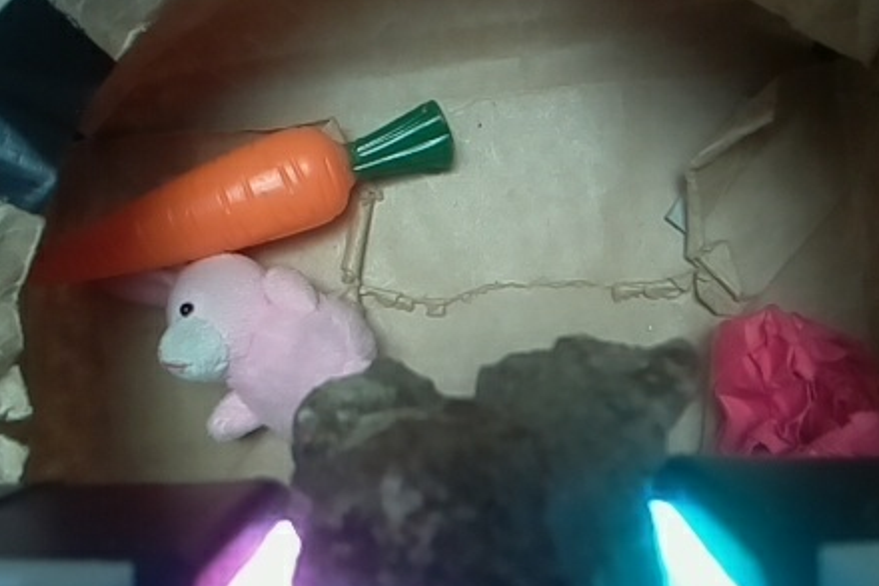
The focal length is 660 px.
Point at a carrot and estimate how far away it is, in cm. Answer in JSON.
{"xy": [282, 187], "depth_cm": 18.7}
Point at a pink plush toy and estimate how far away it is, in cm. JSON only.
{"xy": [250, 327], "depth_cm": 17.9}
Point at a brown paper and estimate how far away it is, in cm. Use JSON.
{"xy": [650, 47], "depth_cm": 19.8}
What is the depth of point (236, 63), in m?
0.202
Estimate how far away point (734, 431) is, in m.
0.178
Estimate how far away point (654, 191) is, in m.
0.201
